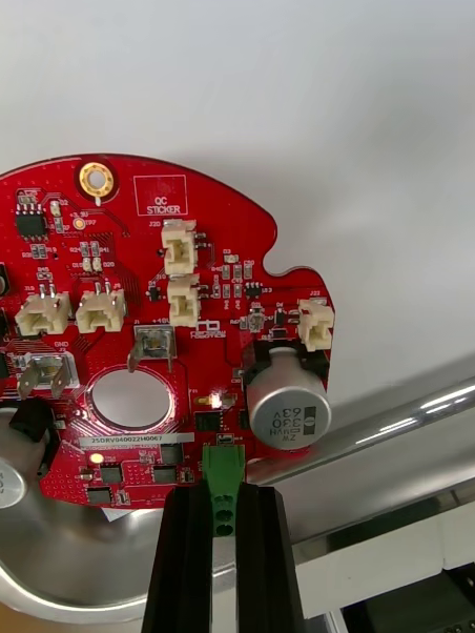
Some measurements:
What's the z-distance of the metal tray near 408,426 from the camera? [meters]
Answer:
0.150 meters
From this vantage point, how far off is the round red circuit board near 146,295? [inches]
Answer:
4.0 inches
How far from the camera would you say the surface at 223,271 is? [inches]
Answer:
4.0 inches
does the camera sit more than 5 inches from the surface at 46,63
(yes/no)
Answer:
No
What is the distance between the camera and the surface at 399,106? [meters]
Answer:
0.109 meters
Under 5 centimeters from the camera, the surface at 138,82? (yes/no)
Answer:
No
